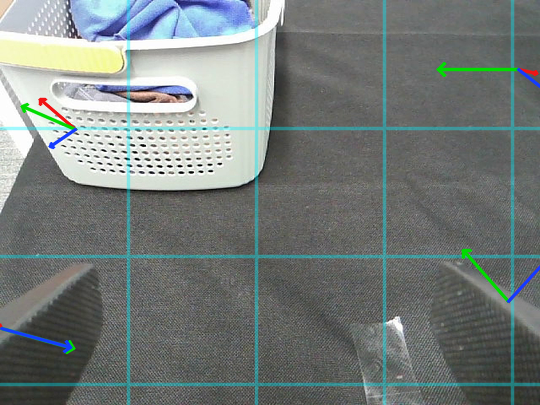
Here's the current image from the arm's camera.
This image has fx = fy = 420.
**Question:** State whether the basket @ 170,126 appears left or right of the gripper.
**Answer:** I'm going with left.

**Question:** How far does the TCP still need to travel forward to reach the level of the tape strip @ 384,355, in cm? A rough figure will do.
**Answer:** Looks like 18cm.

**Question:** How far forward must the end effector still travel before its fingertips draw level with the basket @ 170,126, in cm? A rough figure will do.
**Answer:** Something like 28cm.

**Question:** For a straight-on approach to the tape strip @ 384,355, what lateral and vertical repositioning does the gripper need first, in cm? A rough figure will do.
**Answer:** 10cm right and 19cm down to line up with the tape strip @ 384,355.

